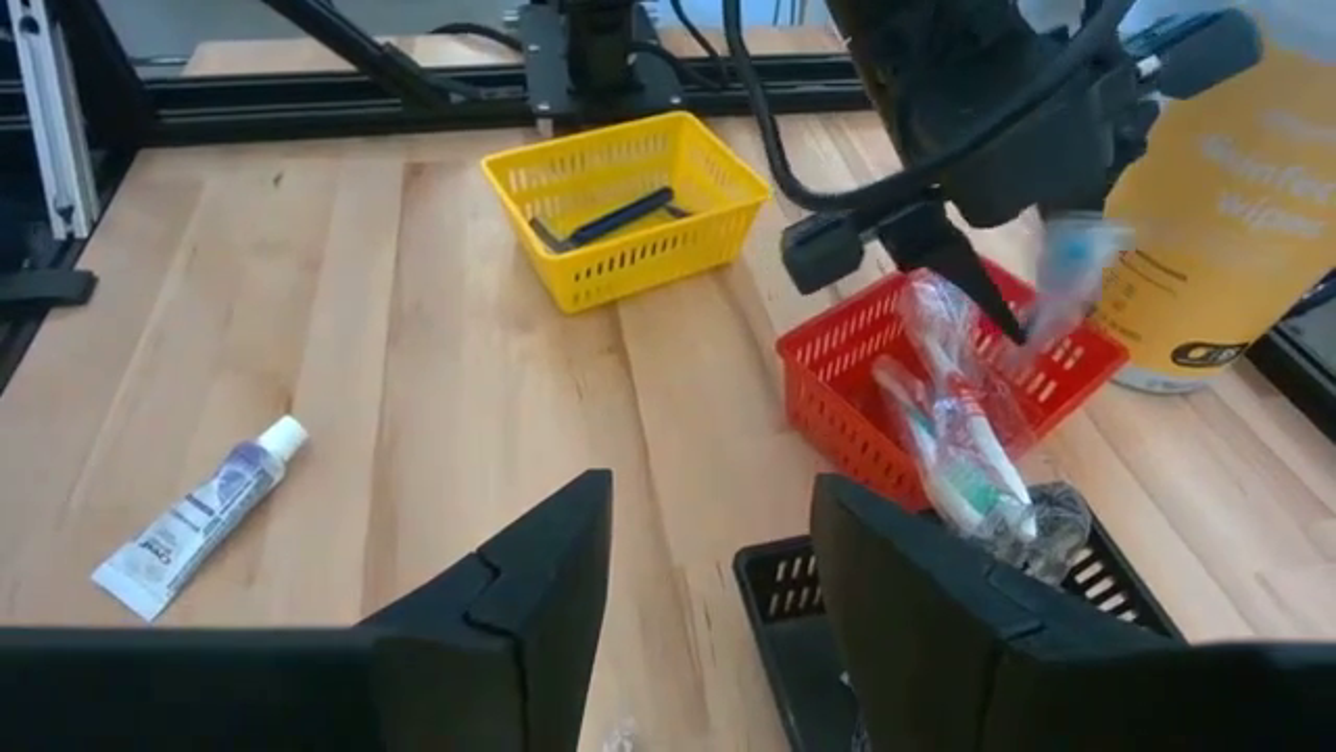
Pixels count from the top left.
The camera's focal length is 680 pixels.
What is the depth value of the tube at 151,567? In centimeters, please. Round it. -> 29cm
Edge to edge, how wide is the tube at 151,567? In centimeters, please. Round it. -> 3cm
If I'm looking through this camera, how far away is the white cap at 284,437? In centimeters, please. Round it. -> 33cm
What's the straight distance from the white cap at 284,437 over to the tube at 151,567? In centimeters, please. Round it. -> 8cm
